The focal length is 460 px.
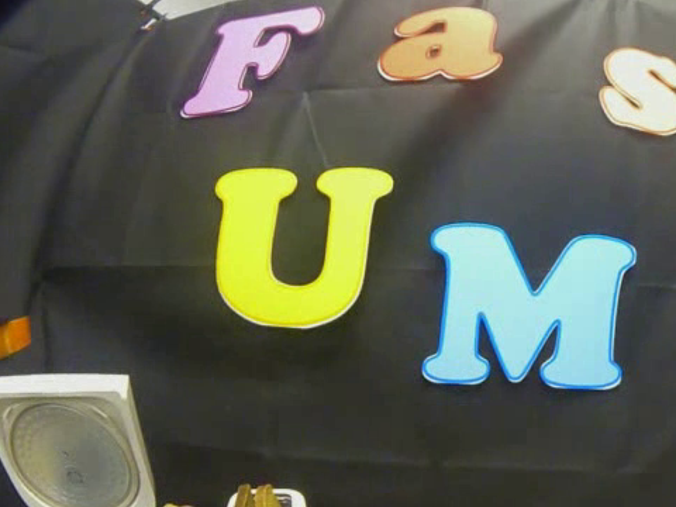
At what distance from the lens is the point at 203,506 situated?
0.816 m

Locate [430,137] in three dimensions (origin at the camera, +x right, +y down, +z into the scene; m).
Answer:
(0.145, -0.236, 0.782)

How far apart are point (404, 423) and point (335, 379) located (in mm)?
148

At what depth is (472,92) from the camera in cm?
78.1

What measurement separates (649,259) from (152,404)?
101.9 cm

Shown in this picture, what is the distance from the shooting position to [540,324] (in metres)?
0.691

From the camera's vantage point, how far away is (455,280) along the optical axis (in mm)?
737

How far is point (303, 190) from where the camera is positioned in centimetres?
82.1

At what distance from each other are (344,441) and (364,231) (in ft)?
1.354

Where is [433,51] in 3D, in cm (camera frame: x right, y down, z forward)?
(13.5, -45.9, 81.6)

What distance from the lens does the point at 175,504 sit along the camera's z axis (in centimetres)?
83.3

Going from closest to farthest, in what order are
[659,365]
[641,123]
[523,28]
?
[659,365] < [641,123] < [523,28]

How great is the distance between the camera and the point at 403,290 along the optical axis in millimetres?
756

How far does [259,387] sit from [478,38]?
33.42 inches

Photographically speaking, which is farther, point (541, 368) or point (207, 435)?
point (207, 435)

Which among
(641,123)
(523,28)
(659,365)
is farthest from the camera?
(523,28)

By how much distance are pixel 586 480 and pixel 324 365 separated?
20.90 inches

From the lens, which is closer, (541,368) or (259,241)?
(541,368)

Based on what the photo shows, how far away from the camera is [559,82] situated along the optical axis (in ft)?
2.454

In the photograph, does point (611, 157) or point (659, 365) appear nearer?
point (659, 365)

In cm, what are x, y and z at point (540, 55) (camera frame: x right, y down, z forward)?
(33.5, -46.6, 76.8)

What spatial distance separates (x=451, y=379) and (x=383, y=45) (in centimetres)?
73.7

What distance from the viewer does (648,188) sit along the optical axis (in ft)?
2.211
